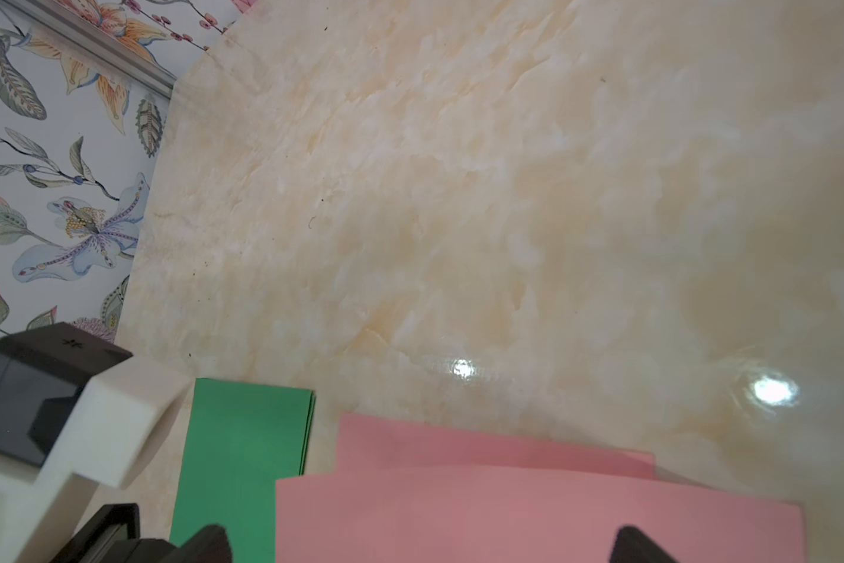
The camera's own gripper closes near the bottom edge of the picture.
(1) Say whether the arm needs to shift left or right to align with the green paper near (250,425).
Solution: Left, as far as I can tell.
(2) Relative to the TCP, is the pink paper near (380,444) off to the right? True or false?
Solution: false
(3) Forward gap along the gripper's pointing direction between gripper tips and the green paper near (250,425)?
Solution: That'd be 20.5 centimeters.
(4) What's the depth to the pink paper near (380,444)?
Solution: Depth: 24.9 centimeters.
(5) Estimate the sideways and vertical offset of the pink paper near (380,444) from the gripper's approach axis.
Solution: It's 2.7 centimeters left and 8.4 centimeters down in the gripper's frame.
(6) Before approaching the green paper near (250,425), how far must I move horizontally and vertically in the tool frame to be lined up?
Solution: Move 14.7 centimeters left and 13.2 centimeters down.
